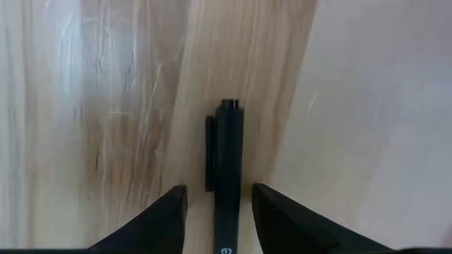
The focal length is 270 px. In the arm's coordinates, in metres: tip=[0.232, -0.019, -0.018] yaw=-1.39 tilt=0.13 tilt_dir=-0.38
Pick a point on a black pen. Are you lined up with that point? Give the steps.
Black pen: pixel (226, 188)
Where the gripper would land: (216, 196)
Error right in the image ≈ 0.002 m
Error up in the image ≈ 0.006 m
Image right, in the arm's axes = (cos(yaw), sin(yaw)) = (cos(-1.39), sin(-1.39)) = (0.180, -0.984)
Image up, in the arm's axes = (-sin(yaw), cos(yaw)) = (0.984, 0.180)
Move = error right * image right + error up * image up = 0.002 * (0.180, -0.984) + 0.006 * (0.984, 0.180) = (0.006, -0.001) m
New position = tip + move = (0.232, -0.019) + (0.006, -0.001) = (0.238, -0.020) m
Distance to move = sqrt(0.006^2 + (-0.001)^2) = 0.006 m
Lined up (within 0.02 m)? 0.006 < 0.02, so yes
